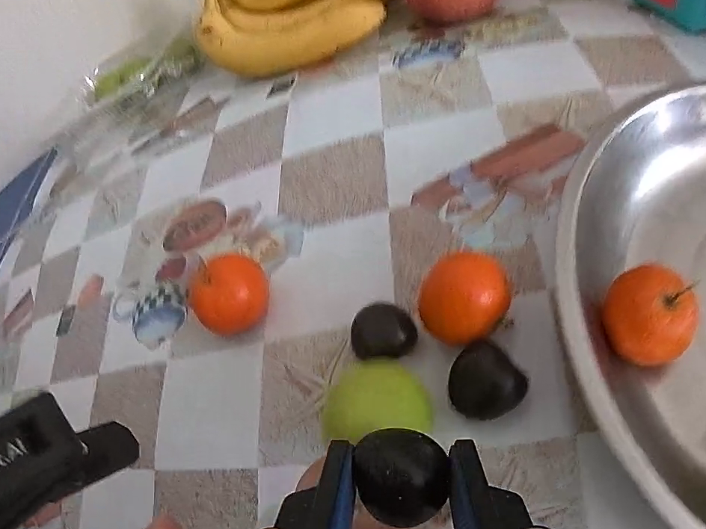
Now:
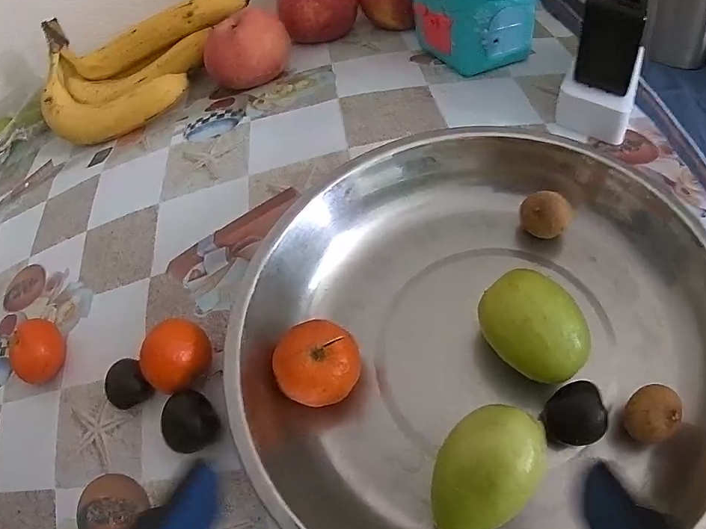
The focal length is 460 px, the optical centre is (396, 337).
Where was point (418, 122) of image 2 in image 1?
[664, 70]
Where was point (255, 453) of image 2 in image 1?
[612, 412]
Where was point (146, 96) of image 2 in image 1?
[340, 21]
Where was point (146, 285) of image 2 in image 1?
[384, 217]
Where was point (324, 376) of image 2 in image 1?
[677, 326]
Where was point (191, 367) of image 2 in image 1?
[494, 312]
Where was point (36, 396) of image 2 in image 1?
[223, 351]
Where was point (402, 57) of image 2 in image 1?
[618, 6]
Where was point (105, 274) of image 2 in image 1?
[321, 206]
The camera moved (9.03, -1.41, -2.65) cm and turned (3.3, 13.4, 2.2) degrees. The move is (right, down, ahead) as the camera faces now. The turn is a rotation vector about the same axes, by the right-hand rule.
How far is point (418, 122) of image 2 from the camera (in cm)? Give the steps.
In image 1: (664, 70)
Lens distortion: too large to triangulate
Estimated depth ≈ 28.0 cm
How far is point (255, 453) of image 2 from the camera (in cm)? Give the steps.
In image 1: (612, 412)
Lens distortion: too large to triangulate
Estimated depth ≈ 16.3 cm
